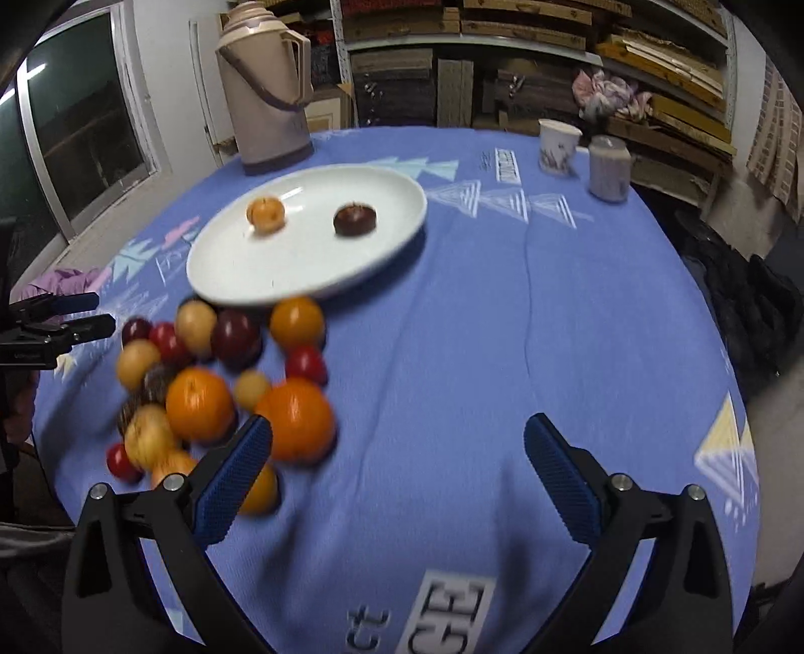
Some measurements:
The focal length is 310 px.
Moving the plate seen at (238,266) over to the blue cloth seen at (531,296) requires a horizontal shift in the frame to the right.
In this photo, the way the dark brown fruit seen at (353,219) must go, left or right, to reach the blue cloth seen at (531,296) is right.
toward the dark brown fruit seen at (353,219), the camera-relative depth direction for the yellow fruit seen at (252,385): farther
the yellow fruit seen at (252,385) is the destination; in depth from the camera, the plate seen at (238,266) goes closer
For the plate seen at (238,266) versus the yellow fruit seen at (252,385) in the camera frame, the vertical direction is up.
